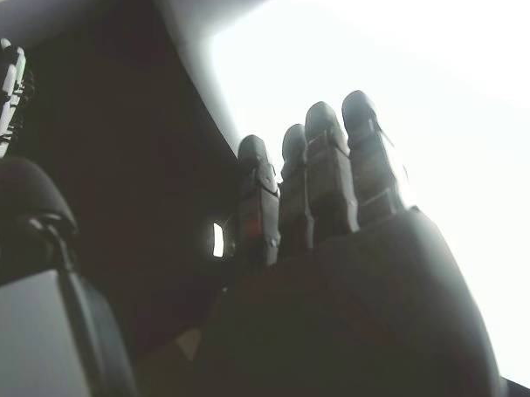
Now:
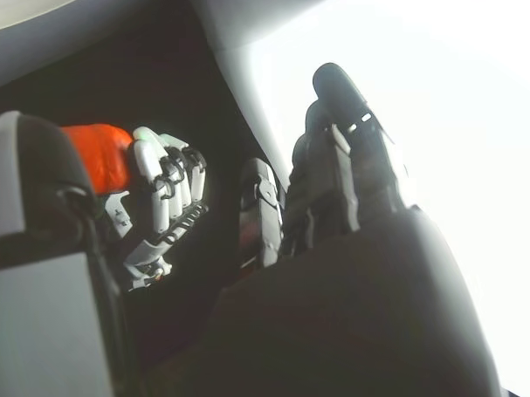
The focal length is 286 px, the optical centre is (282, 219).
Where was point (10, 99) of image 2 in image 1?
out of view
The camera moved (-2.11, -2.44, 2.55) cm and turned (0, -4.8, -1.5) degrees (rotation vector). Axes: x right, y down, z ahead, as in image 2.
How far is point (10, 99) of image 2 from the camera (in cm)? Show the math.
In image 1: out of view, so can't triangulate
Depth by eye ≈ 55.7 cm
